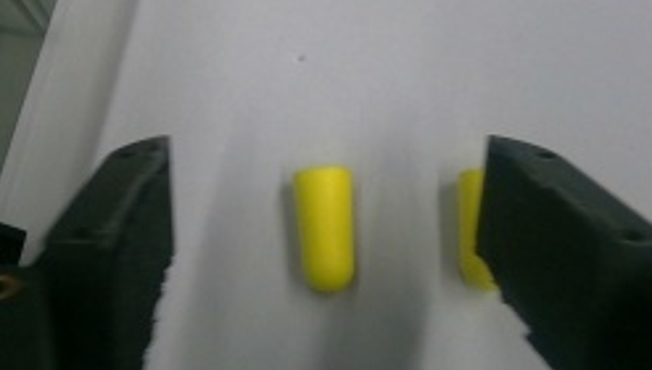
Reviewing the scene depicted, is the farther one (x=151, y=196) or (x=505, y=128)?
(x=505, y=128)

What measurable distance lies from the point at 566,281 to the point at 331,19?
8.8cm

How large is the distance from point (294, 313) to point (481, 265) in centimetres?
4.1

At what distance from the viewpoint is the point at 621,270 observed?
2.73 inches

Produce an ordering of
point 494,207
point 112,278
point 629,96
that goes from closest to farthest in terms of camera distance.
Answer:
point 112,278 < point 494,207 < point 629,96

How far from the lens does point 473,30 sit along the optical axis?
0.475 ft

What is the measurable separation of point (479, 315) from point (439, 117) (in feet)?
0.150

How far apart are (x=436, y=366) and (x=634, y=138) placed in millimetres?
73

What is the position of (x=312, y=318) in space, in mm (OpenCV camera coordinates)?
(-3, 28, 126)

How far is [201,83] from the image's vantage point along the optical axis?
133 millimetres

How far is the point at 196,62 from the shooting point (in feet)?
0.440

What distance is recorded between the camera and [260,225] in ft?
0.421

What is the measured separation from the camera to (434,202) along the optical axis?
135mm

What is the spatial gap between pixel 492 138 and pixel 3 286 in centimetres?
7.3

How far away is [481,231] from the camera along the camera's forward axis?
98 millimetres

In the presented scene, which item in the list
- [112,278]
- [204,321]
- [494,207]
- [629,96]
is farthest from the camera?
[629,96]

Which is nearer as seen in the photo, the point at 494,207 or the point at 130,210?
the point at 130,210

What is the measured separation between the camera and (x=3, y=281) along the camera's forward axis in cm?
6.3

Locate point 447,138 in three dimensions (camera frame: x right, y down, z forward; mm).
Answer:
(28, -11, 138)

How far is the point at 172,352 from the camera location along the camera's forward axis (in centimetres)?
12.1

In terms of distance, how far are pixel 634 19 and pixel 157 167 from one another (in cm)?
13.0

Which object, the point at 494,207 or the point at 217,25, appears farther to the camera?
the point at 217,25

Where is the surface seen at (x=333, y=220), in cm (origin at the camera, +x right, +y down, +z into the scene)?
(0.1, 0.7, 12.0)
